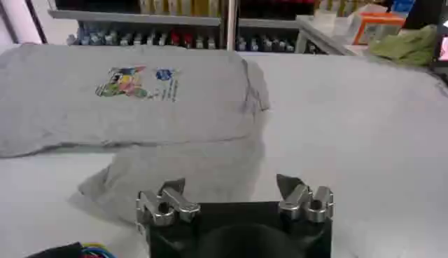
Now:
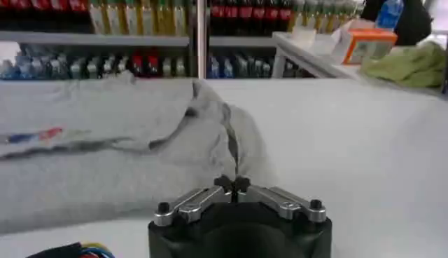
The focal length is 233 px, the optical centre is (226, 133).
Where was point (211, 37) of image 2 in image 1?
[240, 18]
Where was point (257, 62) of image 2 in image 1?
[281, 43]
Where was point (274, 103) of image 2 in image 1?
[284, 69]
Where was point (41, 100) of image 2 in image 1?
[124, 59]
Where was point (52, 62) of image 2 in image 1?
[106, 36]
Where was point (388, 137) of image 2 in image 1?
[365, 94]
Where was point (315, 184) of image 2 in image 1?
[300, 113]
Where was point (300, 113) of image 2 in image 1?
[302, 77]
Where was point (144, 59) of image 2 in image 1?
[180, 36]
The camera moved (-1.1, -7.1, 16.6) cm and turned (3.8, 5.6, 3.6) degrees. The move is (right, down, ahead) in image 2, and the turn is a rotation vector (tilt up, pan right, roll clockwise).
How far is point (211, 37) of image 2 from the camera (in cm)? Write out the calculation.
Match in image 1: (240, 18)
Lens distortion: small
Without the rotation = (240, 18) rotated by (-3.8, -5.6, -3.6) degrees = (211, 37)
Shift in x = 211 - 211 = 0 px, too small to triangulate
Estimated depth ≈ 113.4 cm
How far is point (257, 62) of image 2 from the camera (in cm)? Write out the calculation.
Match in image 1: (281, 43)
Lens distortion: small
Without the rotation = (281, 43) rotated by (-3.8, -5.6, -3.6) degrees = (251, 59)
Shift in x = 251 - 257 = -6 px, too small to triangulate
Estimated depth ≈ 129.5 cm
